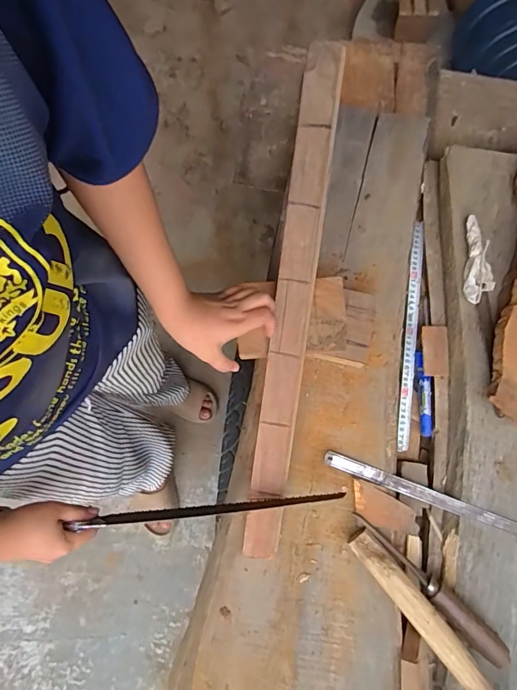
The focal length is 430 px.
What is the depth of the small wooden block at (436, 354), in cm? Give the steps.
Edges: (433, 325), (437, 377)
Physical span: about 8.2 cm
Span in pixels = sqrt((437 - 433)^2 + (377 - 325)^2) = 52 px
Distance = focal length * physical span / span in pixels = 430 * 8.2 / 52 = 67.8 cm
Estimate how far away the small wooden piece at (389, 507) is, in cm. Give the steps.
Edges: (353, 492), (418, 532)
Physical span: about 11.0 cm
Span in pixels = sqrt((418 - 353)^2 + (532 - 492)^2) = 76 px
Distance = focal length * physical span / span in pixels = 430 * 11.0 / 76 = 62.2 cm
